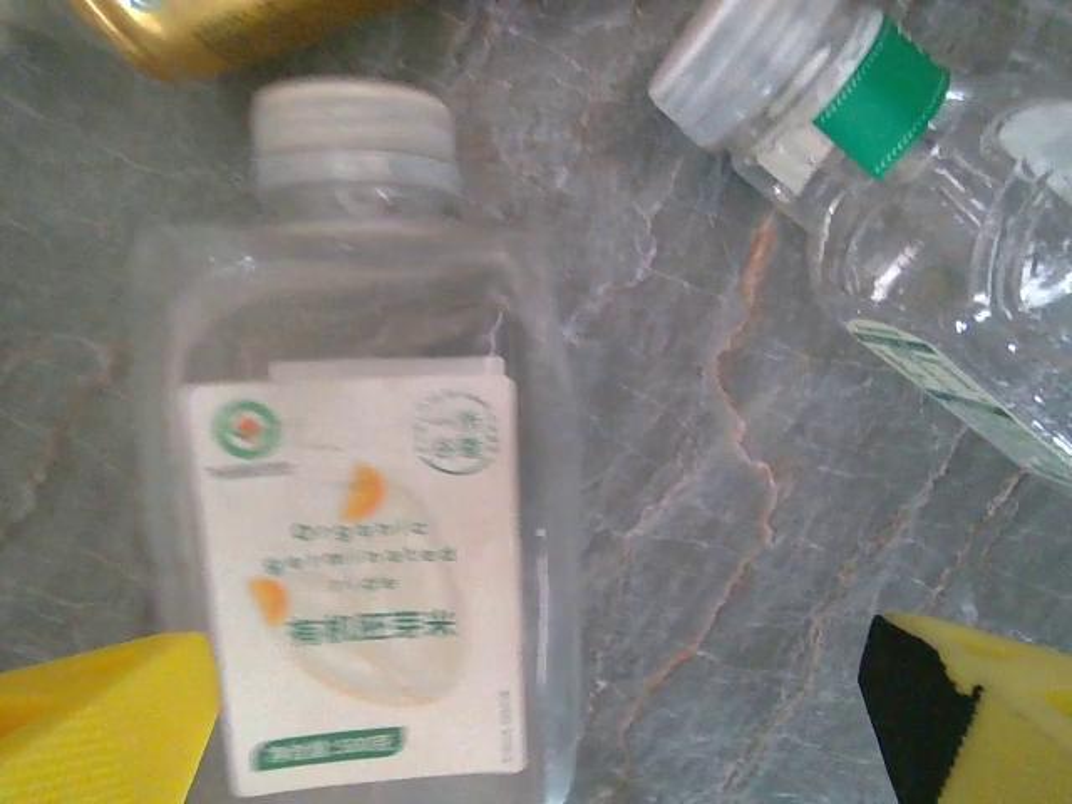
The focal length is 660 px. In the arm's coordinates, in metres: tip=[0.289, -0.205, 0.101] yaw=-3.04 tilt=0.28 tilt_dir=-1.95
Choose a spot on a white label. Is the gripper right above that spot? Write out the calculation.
White label: at (359, 494)
Where the gripper would land: (511, 537)
Gap right in the image ≈ -0.029 m
Gap up in the image ≈ 0.011 m
Image right, in the arm's axes = (cos(yaw), sin(yaw)) = (cos(-3.04), sin(-3.04)) = (-0.995, -0.101)
Image up, in the arm's axes = (-sin(yaw), cos(yaw)) = (0.101, -0.995)
Move = gap right · image right + gap up · image up = -0.029 · (-0.995, -0.101) + 0.011 · (0.101, -0.995) = (0.030, -0.008) m
Target = tip + move = (0.289, -0.205) + (0.030, -0.008) = (0.319, -0.213) m
Length of the move = √(0.030² + (-0.008)²) = 0.031 m
Lined up (within 0.02 m)? 0.031 ≥ 0.02, so no
